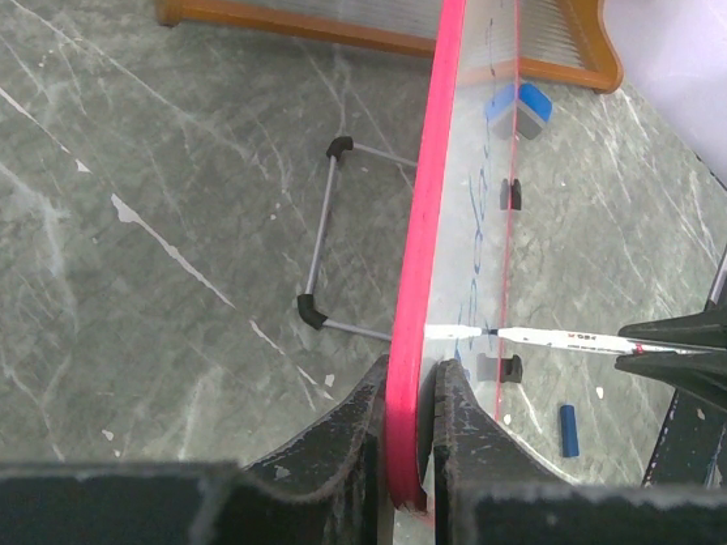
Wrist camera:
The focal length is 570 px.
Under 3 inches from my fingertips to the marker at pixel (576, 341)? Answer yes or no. No
